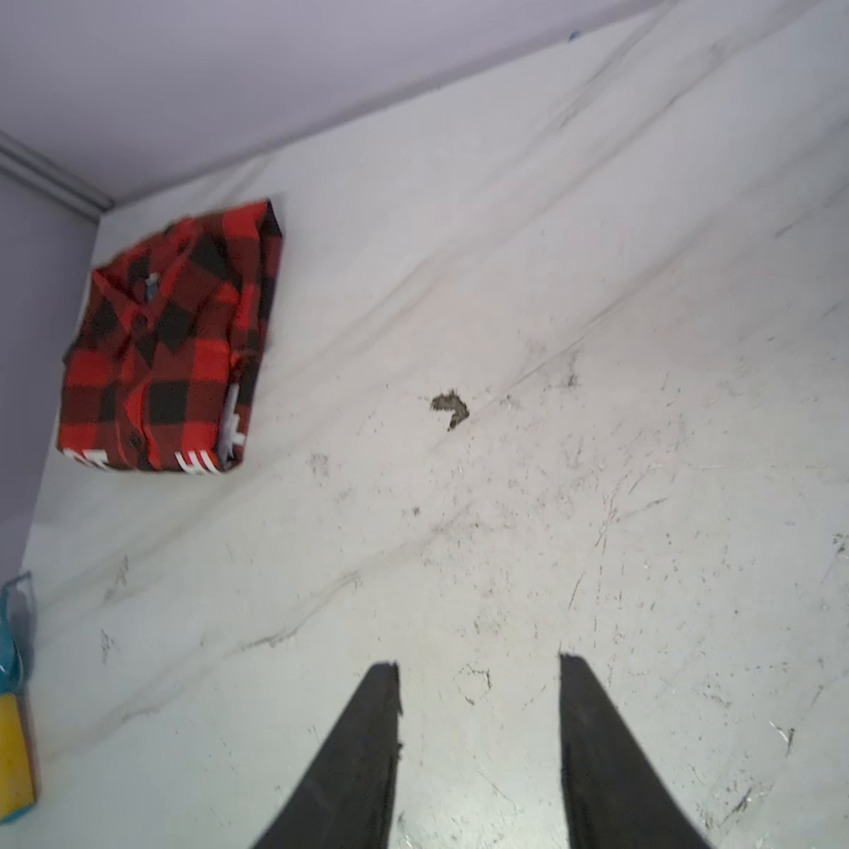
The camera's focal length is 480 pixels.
Prompt: Tell me the gap between the fingertips and the shirt at (162, 358). In cm, please.
Response: 44.1 cm

